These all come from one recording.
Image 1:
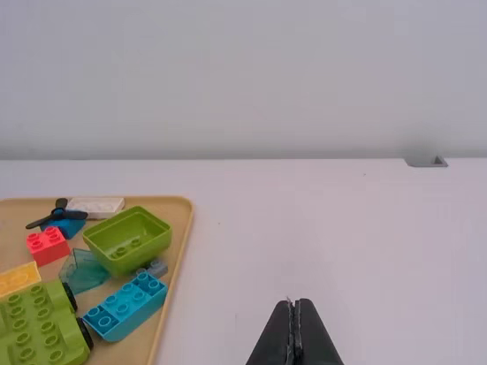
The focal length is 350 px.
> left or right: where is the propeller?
left
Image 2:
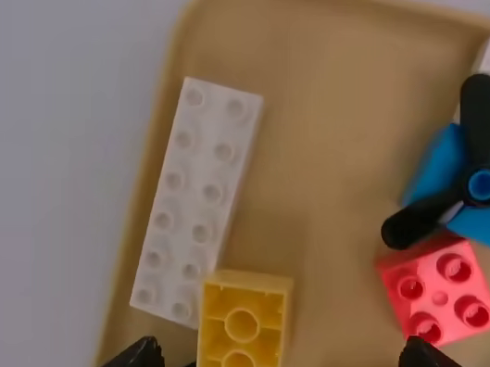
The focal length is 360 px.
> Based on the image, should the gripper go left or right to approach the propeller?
right
